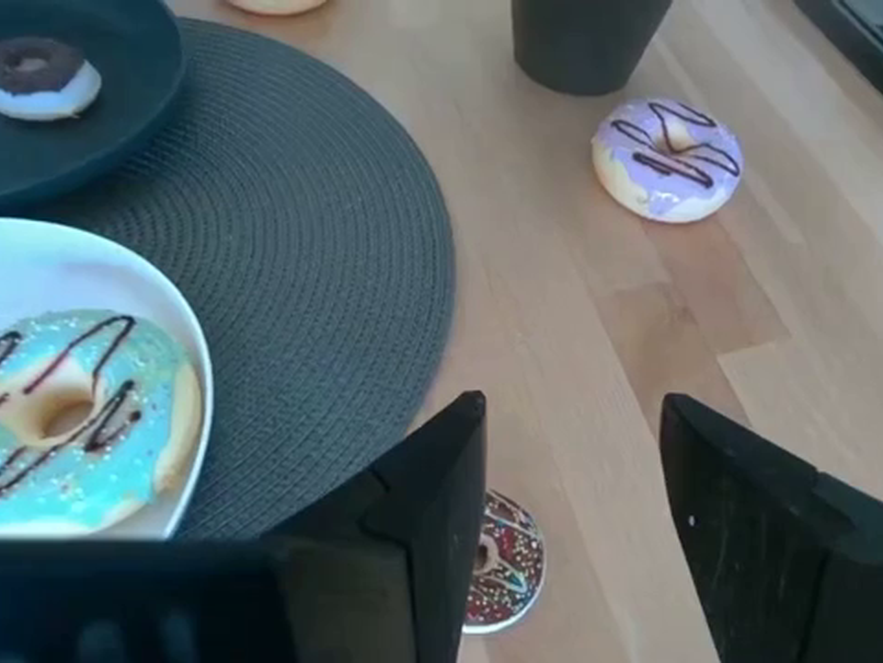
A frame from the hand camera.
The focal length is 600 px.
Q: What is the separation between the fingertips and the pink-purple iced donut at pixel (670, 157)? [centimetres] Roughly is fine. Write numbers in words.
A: Twenty-five centimetres
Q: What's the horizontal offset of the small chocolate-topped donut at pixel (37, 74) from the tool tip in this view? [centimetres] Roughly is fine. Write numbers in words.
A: Left twenty-five centimetres
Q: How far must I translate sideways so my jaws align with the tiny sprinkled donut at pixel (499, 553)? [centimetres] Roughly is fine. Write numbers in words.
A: Left two centimetres
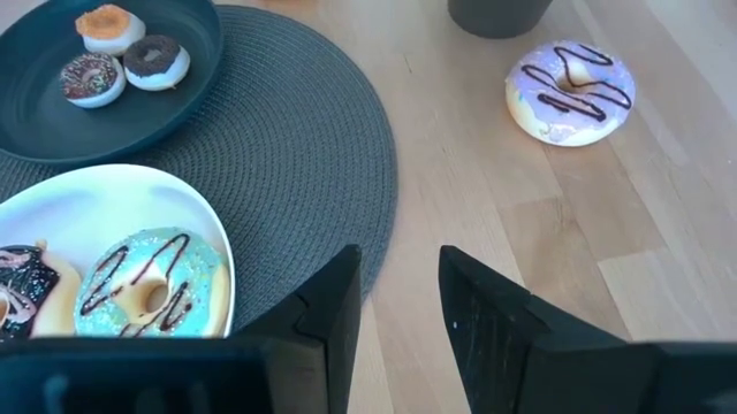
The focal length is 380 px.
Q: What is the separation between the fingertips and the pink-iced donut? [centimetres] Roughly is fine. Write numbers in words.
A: Twenty-two centimetres
